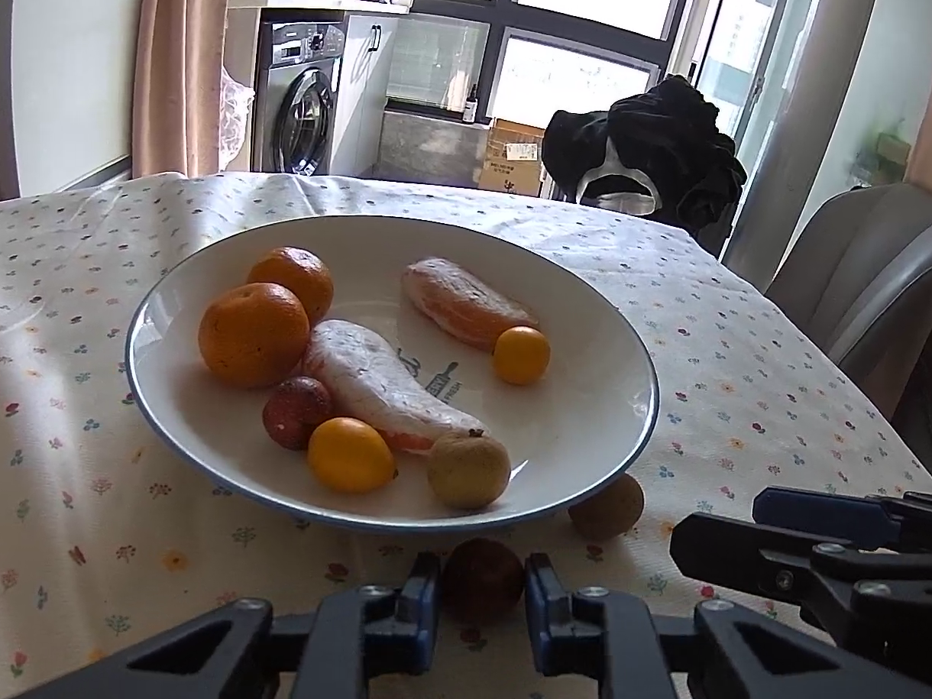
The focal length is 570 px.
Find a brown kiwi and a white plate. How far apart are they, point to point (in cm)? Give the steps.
Brown kiwi: pixel (603, 516), depth ~ 19.6 cm
White plate: pixel (569, 430), depth ~ 22.5 cm
Offset across the image ~ 3.1 cm
Depth offset = 22.5 - 19.6 = 2.9 cm
Distance = sqrt(offset across the image**2 + depth offset**2) = sqrt(3.1**2 + 2.9**2) = 4.2 cm
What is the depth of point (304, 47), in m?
1.40
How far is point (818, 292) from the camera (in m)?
1.05
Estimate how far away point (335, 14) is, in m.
1.52
